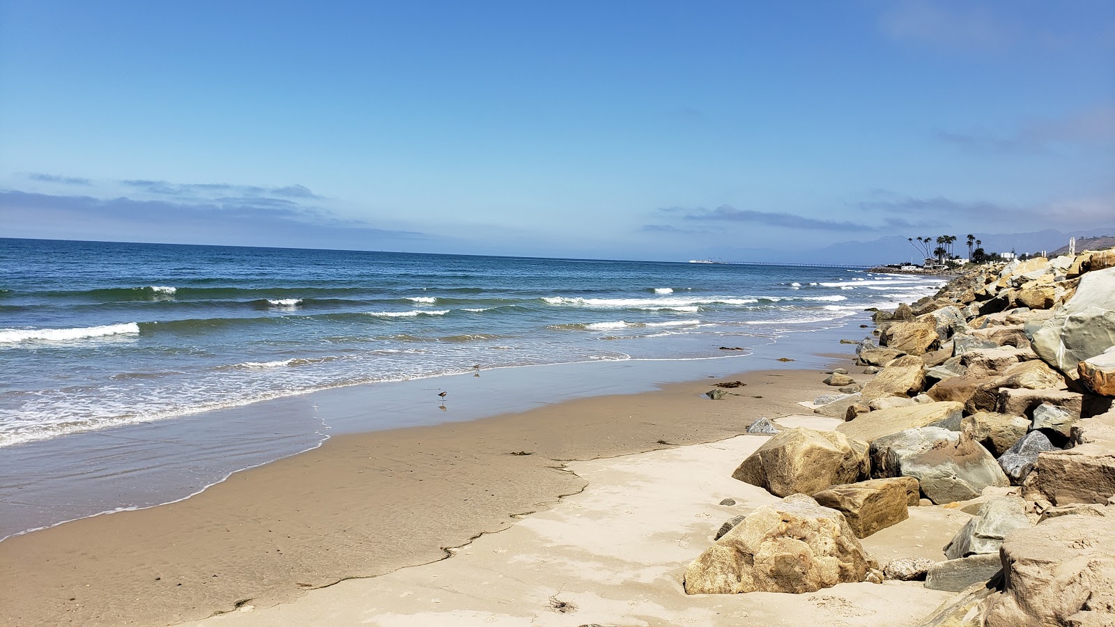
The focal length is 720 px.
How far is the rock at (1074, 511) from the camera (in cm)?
402.0
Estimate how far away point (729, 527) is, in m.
5.422
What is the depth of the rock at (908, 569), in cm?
463.3
